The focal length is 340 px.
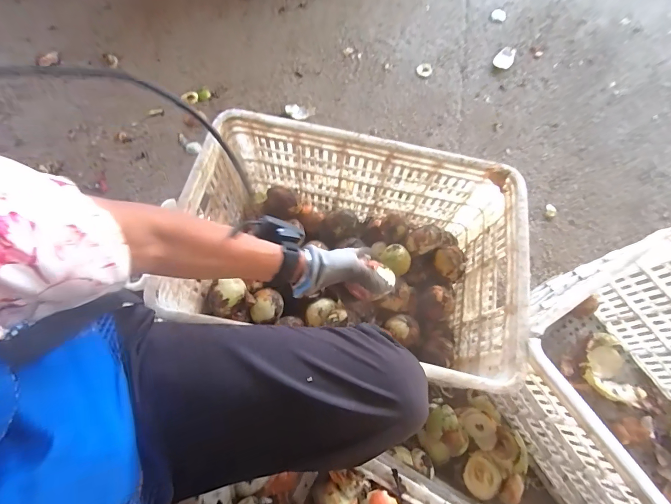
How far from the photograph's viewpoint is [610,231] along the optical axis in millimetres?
787

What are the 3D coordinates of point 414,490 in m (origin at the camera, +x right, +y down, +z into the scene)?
(0.088, 0.266, 0.383)

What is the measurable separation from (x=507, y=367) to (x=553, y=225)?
494 millimetres

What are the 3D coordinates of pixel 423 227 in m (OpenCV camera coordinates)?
(0.188, -0.051, 0.727)

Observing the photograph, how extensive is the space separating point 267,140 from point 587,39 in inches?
38.59

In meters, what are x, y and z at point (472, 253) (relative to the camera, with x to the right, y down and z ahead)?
(0.260, 0.002, 0.647)

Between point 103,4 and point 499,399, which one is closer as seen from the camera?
point 499,399

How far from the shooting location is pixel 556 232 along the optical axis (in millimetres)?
792

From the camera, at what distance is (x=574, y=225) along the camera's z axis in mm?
795

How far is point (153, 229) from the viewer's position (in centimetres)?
33.8

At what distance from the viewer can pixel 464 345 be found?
0.599 m

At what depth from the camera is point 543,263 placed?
0.772 m

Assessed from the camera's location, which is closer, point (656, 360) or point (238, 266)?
point (238, 266)

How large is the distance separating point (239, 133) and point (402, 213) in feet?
1.147

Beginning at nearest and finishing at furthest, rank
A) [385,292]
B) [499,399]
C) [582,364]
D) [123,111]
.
[385,292]
[499,399]
[582,364]
[123,111]

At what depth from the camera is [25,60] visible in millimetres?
809

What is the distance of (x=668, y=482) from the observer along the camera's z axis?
625mm

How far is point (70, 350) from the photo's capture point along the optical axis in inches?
12.63

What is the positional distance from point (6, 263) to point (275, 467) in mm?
290

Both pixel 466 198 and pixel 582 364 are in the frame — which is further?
pixel 582 364

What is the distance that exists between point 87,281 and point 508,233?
53.3 cm

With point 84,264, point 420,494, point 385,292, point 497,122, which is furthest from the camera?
point 497,122

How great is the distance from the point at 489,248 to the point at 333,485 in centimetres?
42.8
